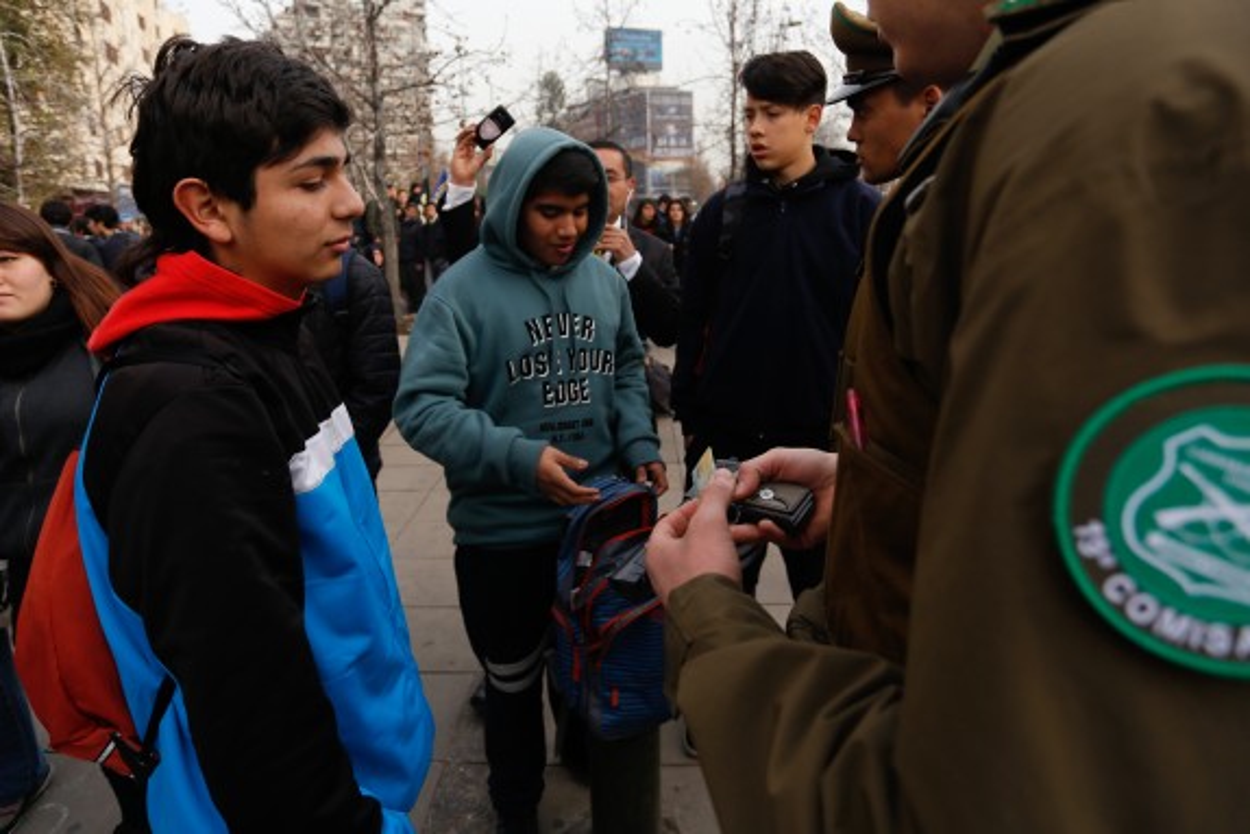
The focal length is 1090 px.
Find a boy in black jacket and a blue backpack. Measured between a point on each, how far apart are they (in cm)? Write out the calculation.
Boy in black jacket: pixel (769, 288), depth ≈ 230.9 cm
Blue backpack: pixel (610, 615), depth ≈ 167.0 cm
Gap in the image plane ≈ 66.4 cm
Depth gap = 230.9 − 167.0 = 63.9 cm
Straight-line distance = √(gap in the image plane² + depth gap²) = √(66.4² + 63.9²) = 92.2 cm
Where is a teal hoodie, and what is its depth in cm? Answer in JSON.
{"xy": [525, 364], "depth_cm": 193.8}
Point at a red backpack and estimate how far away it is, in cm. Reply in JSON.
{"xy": [77, 652], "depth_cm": 124.3}
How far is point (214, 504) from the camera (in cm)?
114.0
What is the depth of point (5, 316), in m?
2.004
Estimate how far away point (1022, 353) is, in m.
0.726
